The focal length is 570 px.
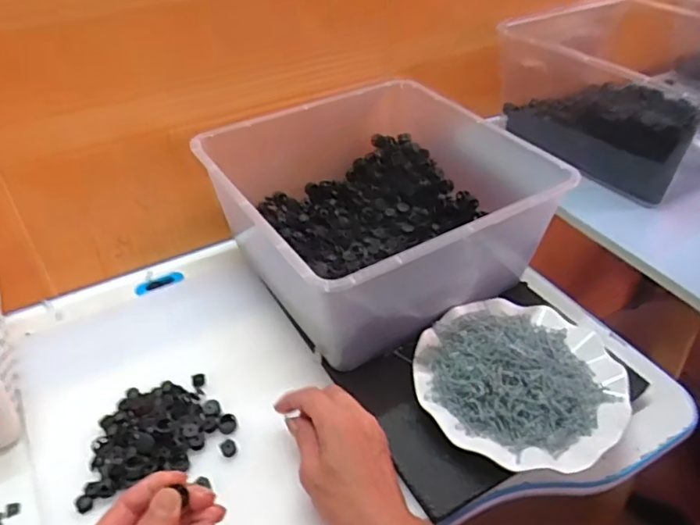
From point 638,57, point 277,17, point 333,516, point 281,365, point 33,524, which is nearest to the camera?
point 333,516

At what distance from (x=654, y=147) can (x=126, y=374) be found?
627 millimetres

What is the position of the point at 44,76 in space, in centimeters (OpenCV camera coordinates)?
(-29.2, -17.8, 55.0)

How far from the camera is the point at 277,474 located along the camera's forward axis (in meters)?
0.479

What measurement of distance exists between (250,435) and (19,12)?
429 millimetres

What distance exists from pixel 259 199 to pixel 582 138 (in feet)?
1.356

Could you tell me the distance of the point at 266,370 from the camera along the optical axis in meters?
0.560

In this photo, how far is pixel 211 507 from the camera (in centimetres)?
39.7

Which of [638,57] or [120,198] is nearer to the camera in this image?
[120,198]

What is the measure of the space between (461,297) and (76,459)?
15.33 inches

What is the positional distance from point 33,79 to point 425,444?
0.496 meters

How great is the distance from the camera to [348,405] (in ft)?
1.520

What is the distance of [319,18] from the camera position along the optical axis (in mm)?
670

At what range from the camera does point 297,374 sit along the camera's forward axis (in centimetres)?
55.3

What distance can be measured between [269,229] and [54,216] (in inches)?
11.23

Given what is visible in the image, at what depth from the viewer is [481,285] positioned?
0.607 meters

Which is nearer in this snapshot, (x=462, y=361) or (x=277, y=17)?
(x=462, y=361)

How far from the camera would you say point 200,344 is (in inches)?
23.20

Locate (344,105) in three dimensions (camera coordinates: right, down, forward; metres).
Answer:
(-0.006, -0.195, 0.714)

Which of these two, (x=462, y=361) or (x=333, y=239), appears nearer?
(x=462, y=361)

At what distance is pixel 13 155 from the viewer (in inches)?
22.67

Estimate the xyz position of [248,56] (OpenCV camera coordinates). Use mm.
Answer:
(-117, -236, 660)

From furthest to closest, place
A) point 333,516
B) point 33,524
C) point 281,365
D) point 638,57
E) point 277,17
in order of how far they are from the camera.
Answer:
point 638,57
point 277,17
point 281,365
point 33,524
point 333,516
